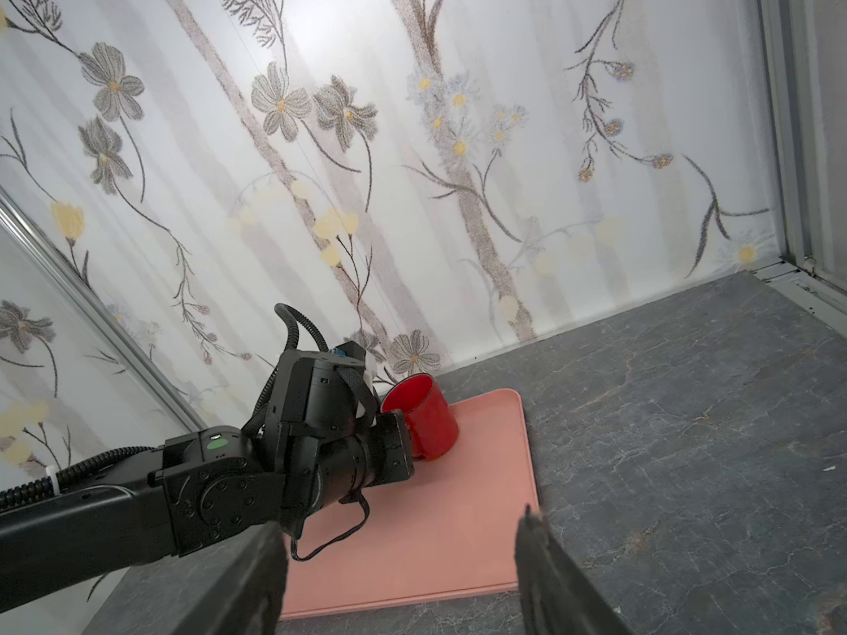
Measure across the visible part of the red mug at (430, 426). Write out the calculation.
Physical span ≈ 11.3 cm
Edge pixels: (399, 383), (448, 450)
Span in pixels = √((448 - 399)² + (450 - 383)²) = 83 px
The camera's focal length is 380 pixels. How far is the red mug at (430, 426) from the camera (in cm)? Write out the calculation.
Depth = focal length · physical span / span in pixels = 380 · 11.3 / 83 = 51.7 cm
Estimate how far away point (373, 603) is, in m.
0.410
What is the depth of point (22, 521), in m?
0.230
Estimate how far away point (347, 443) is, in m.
0.354
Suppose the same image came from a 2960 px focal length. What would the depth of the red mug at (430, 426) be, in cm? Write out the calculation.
Depth = focal length · physical span / span in pixels = 2960 · 11.3 / 83 = 403.0 cm
